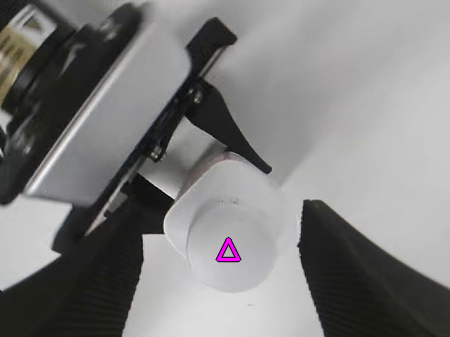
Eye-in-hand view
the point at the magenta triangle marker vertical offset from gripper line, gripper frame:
down 1.9 centimeters
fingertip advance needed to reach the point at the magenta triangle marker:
1.1 centimeters
